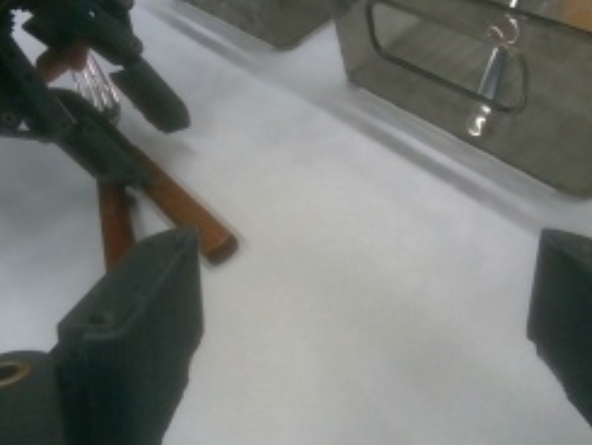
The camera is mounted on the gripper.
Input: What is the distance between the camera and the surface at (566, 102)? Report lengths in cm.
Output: About 18.3 centimetres.
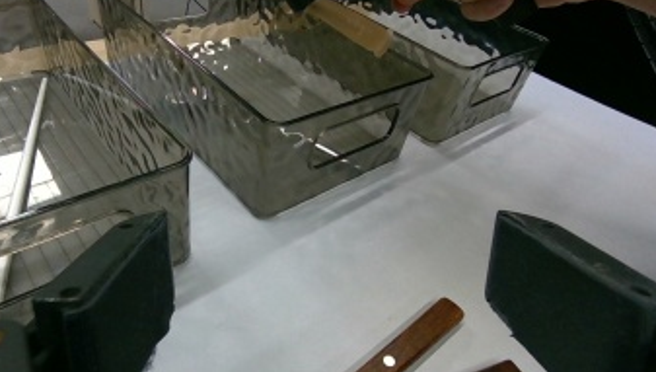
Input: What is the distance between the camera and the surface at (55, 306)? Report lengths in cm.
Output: About 5.8 centimetres.
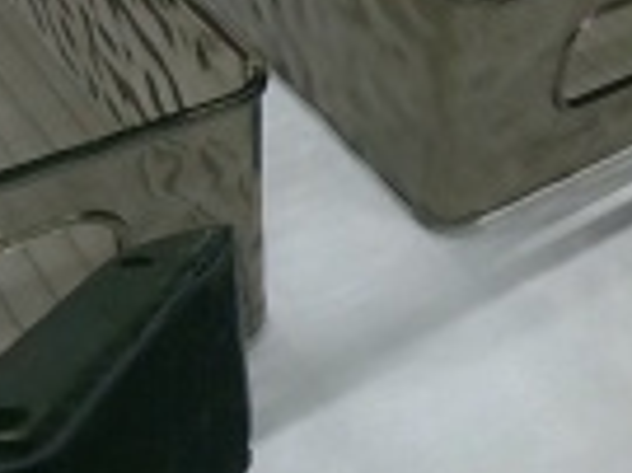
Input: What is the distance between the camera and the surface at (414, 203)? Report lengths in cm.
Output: About 28.0 centimetres.
